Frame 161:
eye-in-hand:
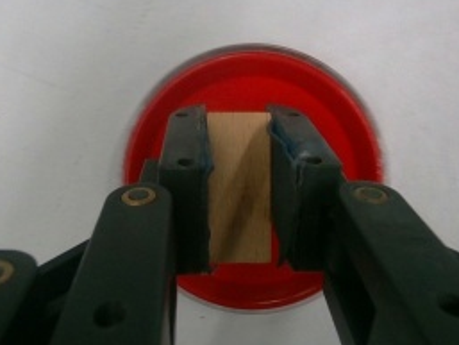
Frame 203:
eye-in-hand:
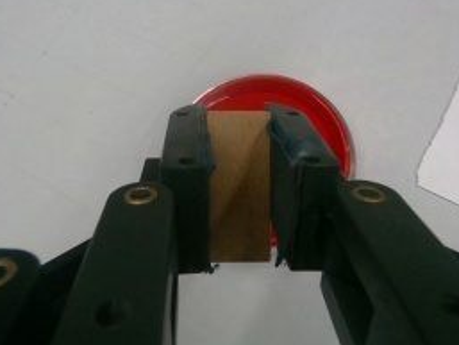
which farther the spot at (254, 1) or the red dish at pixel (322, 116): spot at (254, 1)
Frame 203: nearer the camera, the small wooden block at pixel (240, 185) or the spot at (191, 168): spot at (191, 168)
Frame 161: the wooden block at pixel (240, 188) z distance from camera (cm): 8.7
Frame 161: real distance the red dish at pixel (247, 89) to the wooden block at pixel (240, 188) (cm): 3.8
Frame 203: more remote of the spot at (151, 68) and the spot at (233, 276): spot at (151, 68)
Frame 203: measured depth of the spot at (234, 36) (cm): 19.6
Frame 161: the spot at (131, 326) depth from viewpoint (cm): 4.3
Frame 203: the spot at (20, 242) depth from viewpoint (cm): 17.7
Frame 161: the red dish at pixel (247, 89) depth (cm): 11.3
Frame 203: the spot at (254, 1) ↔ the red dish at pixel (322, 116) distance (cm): 7.9
